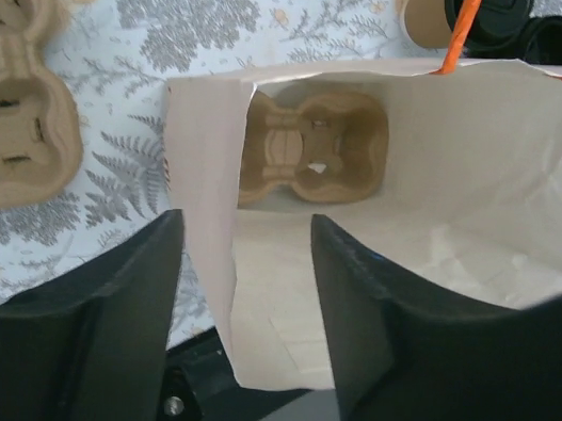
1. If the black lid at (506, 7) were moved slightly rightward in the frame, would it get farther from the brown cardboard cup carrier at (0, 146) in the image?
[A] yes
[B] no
[A] yes
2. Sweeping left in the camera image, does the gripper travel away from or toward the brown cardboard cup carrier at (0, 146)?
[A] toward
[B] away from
[A] toward
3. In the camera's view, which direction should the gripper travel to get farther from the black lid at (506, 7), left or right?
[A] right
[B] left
[B] left
